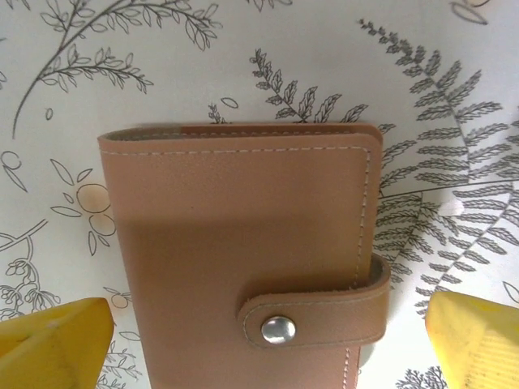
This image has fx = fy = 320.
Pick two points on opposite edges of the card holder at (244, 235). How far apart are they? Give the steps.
True size ≈ 7.7 cm
Edge pixels: (122, 256), (379, 256)
Size in the image = 379 - 122 = 257 px
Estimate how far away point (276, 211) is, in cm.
8.2
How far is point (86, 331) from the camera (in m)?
0.083
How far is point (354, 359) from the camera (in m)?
0.099
